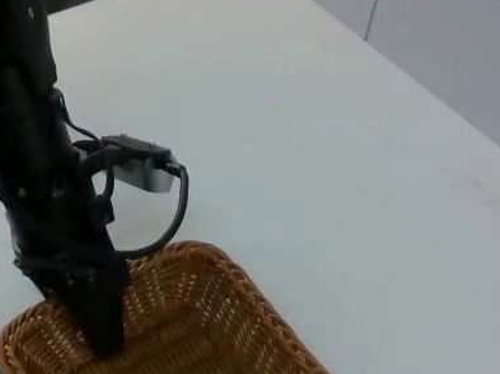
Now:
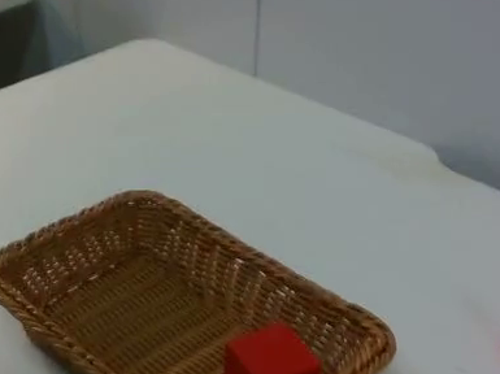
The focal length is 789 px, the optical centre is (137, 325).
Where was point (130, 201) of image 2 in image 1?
[185, 256]
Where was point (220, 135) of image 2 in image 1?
[309, 131]
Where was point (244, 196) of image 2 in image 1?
[323, 234]
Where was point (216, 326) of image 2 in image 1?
out of view
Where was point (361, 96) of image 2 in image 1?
[489, 109]
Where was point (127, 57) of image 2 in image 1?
out of view
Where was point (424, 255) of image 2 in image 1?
out of view
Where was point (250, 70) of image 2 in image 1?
[361, 33]
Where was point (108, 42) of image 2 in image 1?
out of view
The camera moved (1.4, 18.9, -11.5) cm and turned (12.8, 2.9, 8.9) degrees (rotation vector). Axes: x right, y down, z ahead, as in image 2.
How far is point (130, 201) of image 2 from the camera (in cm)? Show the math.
Match in image 1: (185, 256)
Lens distortion: small
Without the rotation = (185, 256) rotated by (-12.8, -2.9, -8.9) degrees = (148, 429)
Disparity in y = 429 - 201 = 228 px
Pixels from centre = 429 - 325 = 104 px
Depth = (focal length · move down - pixels from centre · move ahead) / disparity = (789 · 18.9 - 104 · (-11.5)) / 228 = (14912.1 - (-1196)) / 228 = 16108.1 / 228 = 70.6 cm
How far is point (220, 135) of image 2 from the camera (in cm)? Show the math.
Match in image 1: (309, 131)
Lens distortion: small
Without the rotation = (309, 131) rotated by (-12.8, -2.9, -8.9) degrees = (246, 291)
Disparity in y = 291 - 135 = 156 px
Pixels from centre = 291 - 325 = -34 px
Depth = (focal length · move down - pixels from centre · move ahead) / disparity = (789 · 18.9 - (-34) · (-11.5)) / 156 = (14912.1 - 391) / 156 = 14521.1 / 156 = 93.1 cm
